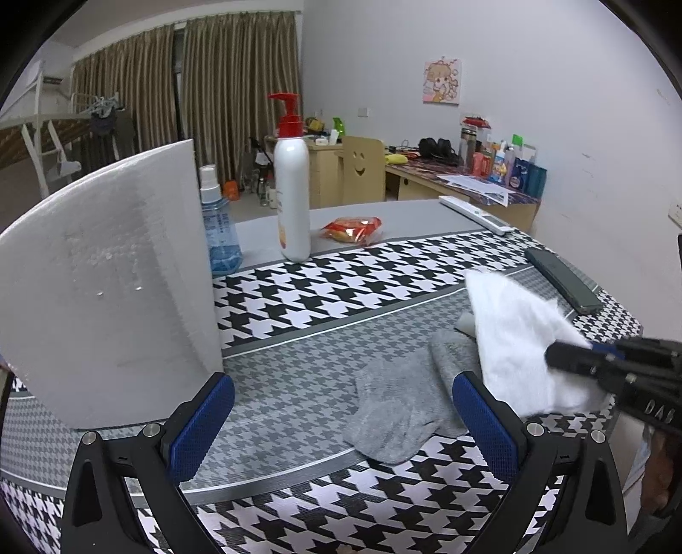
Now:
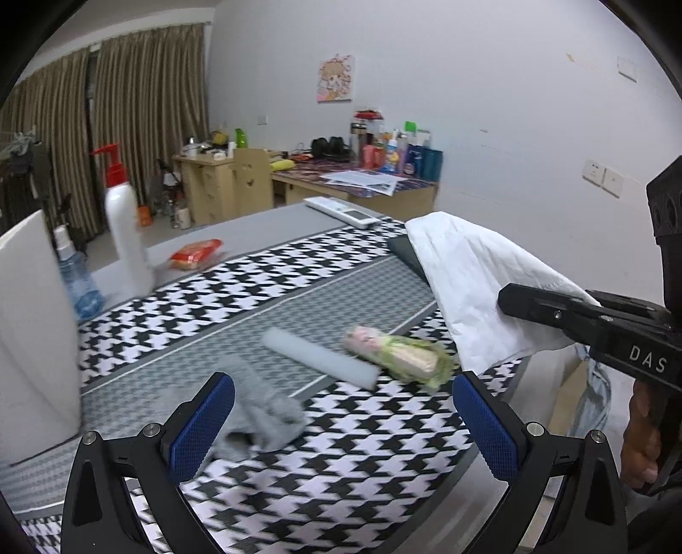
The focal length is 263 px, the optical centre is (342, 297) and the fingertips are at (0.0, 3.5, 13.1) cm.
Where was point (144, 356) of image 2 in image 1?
[318, 323]
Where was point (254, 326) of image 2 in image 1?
[440, 309]
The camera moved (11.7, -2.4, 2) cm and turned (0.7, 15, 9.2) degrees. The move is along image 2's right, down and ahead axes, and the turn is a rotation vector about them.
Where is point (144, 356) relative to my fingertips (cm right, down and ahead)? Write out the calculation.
Match in image 1: (318, 323)
Lens distortion: too large to triangulate
Depth ≈ 19.5 cm
Right of the camera ≈ -19.1 cm
Down from the camera ≈ 5.8 cm
Offset = (right, down, depth) - fingertips = (-19.1, 5.8, 19.5) - (0.0, 3.5, 13.1) = (-19.1, 2.3, 6.4) cm
Between the fingers? no
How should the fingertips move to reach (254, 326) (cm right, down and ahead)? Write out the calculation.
Match in image 1: (440, 309)
Lens distortion: too large to triangulate
Depth ≈ 24.5 cm
Right of the camera ≈ -8.6 cm
Down from the camera ≈ 2.9 cm
Offset = (right, down, depth) - fingertips = (-8.6, 2.9, 24.5) - (0.0, 3.5, 13.1) = (-8.6, -0.6, 11.4) cm
Between the fingers? no
